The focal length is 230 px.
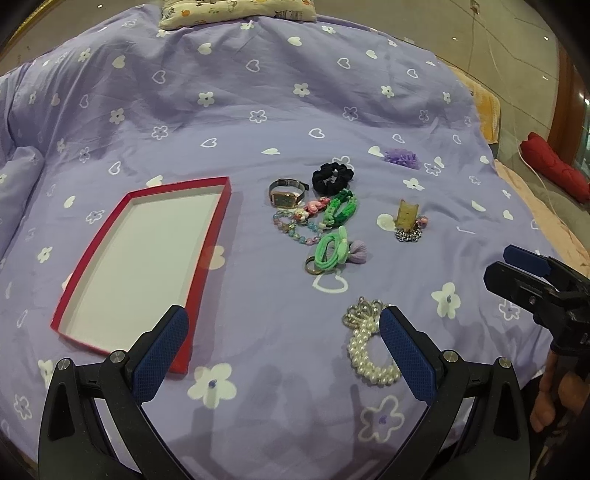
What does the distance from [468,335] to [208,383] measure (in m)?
0.258

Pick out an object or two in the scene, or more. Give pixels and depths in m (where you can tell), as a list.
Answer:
- red cushion [553, 170]
- watch [285, 194]: 0.324 m
- chain [409, 234]
- white floor [88, 321]
- pearl bracelet [368, 350]
- bedspread [257, 92]: 0.489 m

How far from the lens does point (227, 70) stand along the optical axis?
44.6cm

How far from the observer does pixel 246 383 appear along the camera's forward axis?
0.500 ft

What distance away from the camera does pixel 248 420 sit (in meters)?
0.130

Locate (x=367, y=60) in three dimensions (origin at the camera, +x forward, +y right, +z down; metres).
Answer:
(0.466, 0.239, -0.526)

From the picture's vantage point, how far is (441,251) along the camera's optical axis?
0.845 ft

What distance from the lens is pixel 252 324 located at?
0.660 feet

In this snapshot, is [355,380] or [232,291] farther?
[232,291]

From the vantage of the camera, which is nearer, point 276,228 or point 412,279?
point 412,279

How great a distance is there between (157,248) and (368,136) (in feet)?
1.686

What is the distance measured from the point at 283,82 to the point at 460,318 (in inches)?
24.28

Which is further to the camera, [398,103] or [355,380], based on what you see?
[398,103]

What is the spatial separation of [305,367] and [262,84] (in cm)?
60.5

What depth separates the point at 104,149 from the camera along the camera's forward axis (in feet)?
1.337

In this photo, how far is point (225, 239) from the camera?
287mm

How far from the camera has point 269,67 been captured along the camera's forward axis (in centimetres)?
46.4

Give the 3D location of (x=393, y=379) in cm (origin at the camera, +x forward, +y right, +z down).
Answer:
(14.6, 8.9, 11.2)
